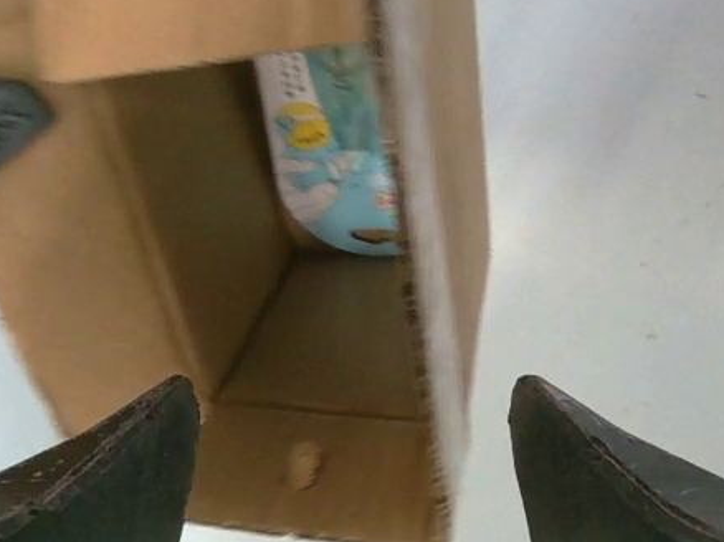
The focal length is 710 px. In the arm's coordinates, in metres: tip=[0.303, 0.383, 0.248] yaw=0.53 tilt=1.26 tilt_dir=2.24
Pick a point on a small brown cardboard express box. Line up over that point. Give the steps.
Small brown cardboard express box: pixel (156, 276)
Going straight down, the gripper lands at: (546, 492)
Error right in the image ≈ -0.086 m
Error up in the image ≈ 0.055 m
Image right, in the arm's axes = (cos(yaw), sin(yaw)) = (cos(0.53), sin(0.53)) = (0.863, 0.506)
Image up, in the arm's axes = (-sin(yaw), cos(yaw)) = (-0.506, 0.863)
Move = error right · image right + error up · image up = -0.086 · (0.863, 0.506) + 0.055 · (-0.506, 0.863) = (-0.102, 0.004) m
New position = tip + move = (0.303, 0.383) + (-0.102, 0.004) = (0.201, 0.387) m
Distance to move = √((-0.102)² + 0.004²) = 0.102 m
Lined up to begin with (within 0.02 m)? 0.102 ≥ 0.02, so no
